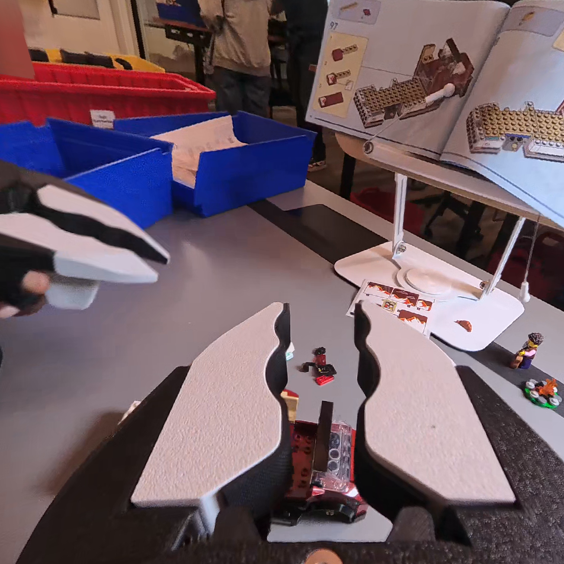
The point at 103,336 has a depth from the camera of 35 cm.
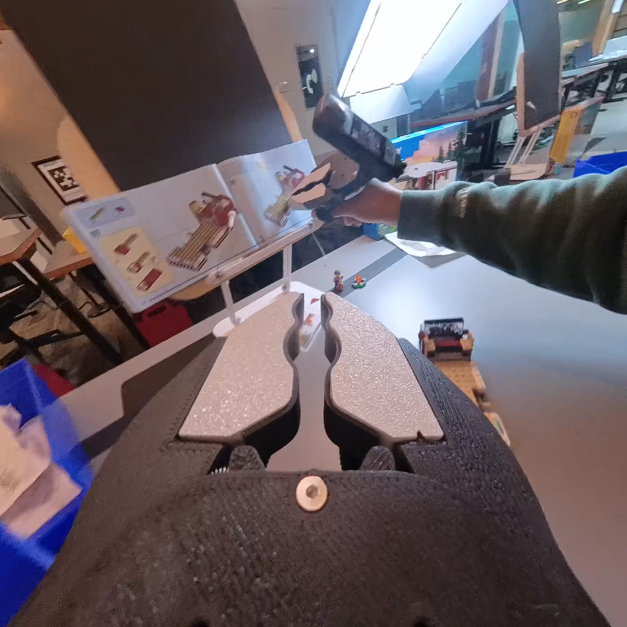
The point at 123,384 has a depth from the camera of 48 cm.
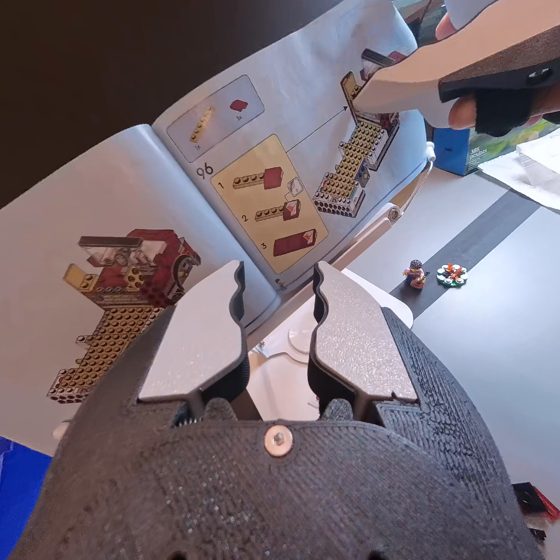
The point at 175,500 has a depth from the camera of 4 cm.
